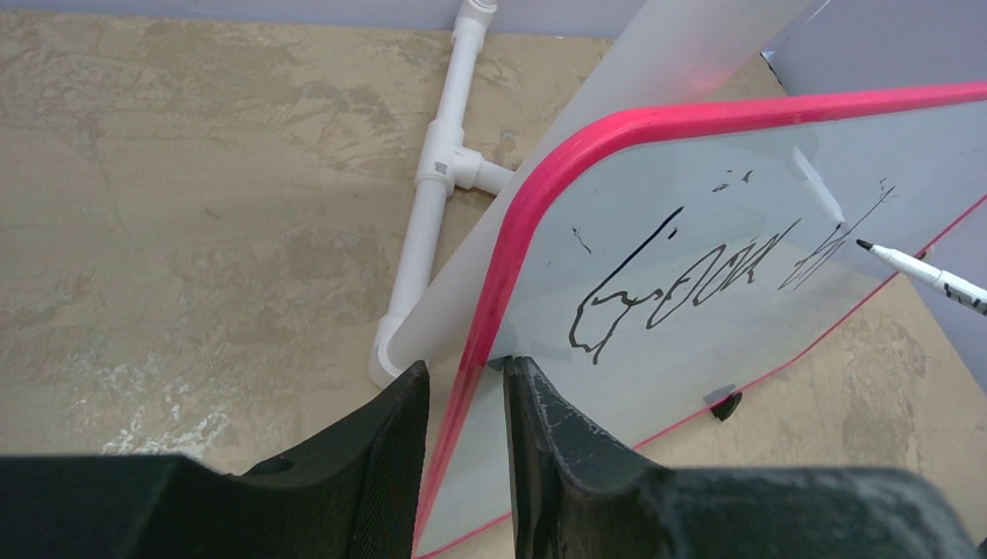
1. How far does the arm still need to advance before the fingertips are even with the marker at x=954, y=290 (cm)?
6.8 cm.
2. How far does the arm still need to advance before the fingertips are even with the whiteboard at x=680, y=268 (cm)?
3.1 cm.
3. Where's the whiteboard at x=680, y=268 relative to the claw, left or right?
Right.
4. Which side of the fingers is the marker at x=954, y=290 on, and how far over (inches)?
Right 8.5 in.
